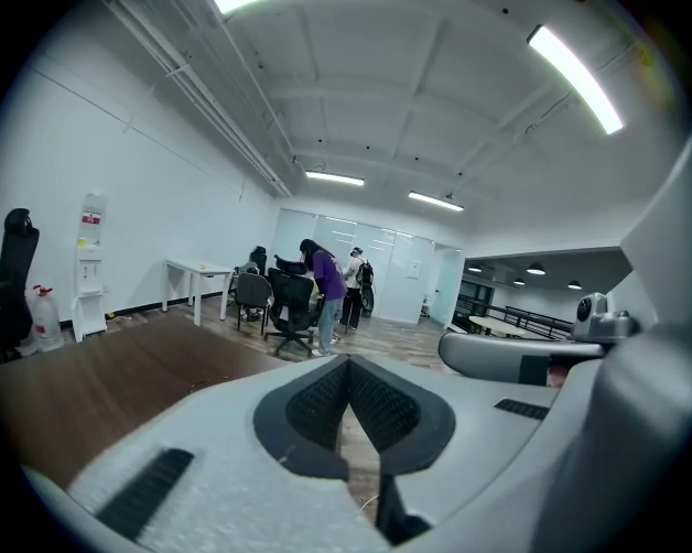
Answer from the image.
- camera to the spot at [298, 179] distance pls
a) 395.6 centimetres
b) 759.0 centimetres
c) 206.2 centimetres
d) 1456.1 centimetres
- a)
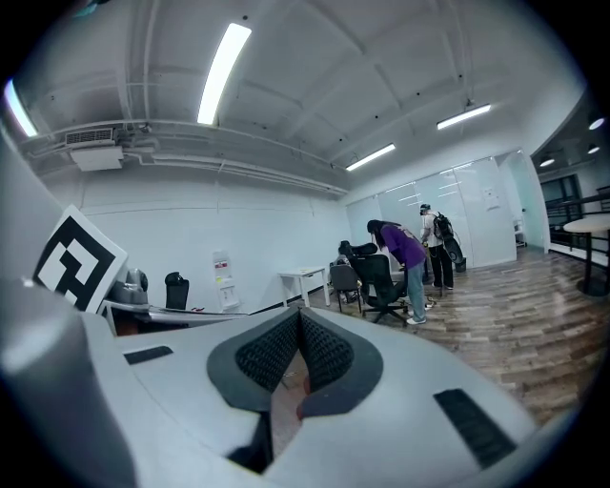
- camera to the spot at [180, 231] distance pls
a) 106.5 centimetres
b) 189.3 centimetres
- b)
